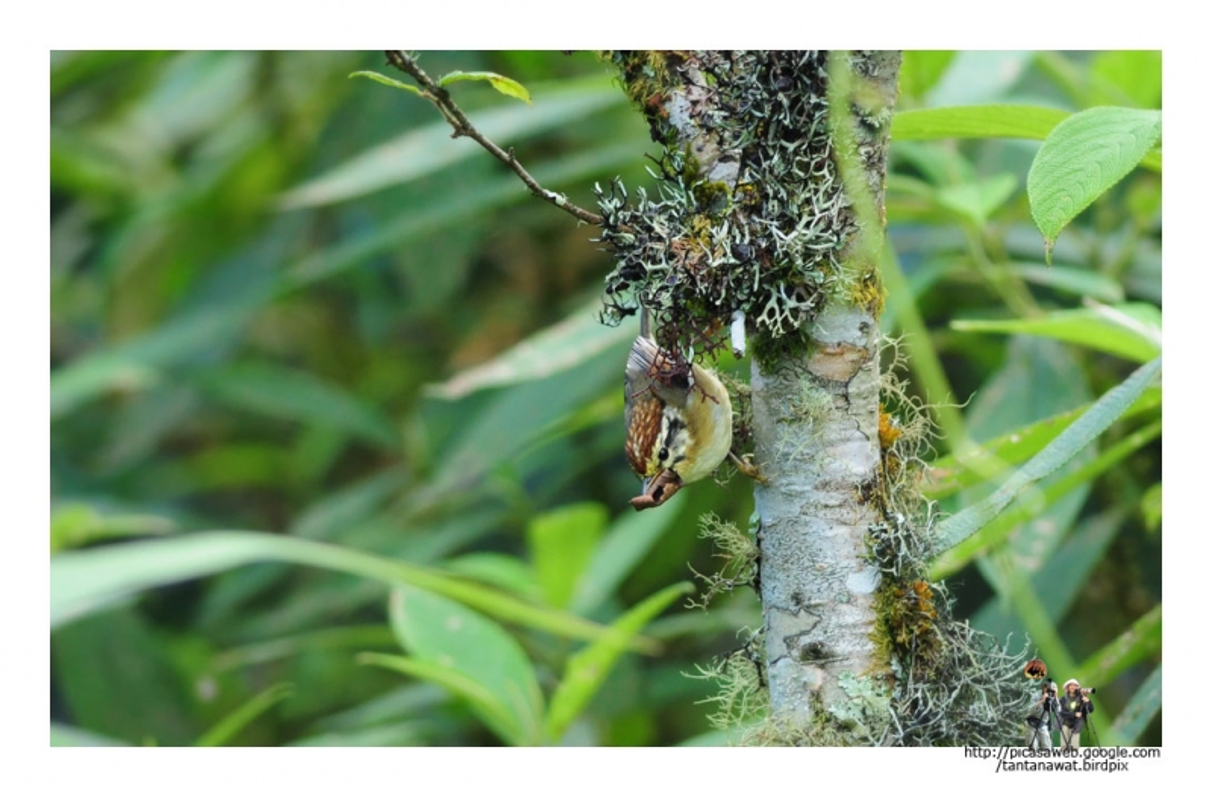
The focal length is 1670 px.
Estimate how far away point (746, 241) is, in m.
0.81
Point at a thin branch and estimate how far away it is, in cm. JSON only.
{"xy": [479, 137], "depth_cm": 80.1}
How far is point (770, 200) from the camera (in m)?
0.82
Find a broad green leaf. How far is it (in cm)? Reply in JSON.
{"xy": [237, 550], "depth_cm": 113.2}
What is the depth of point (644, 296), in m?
0.83
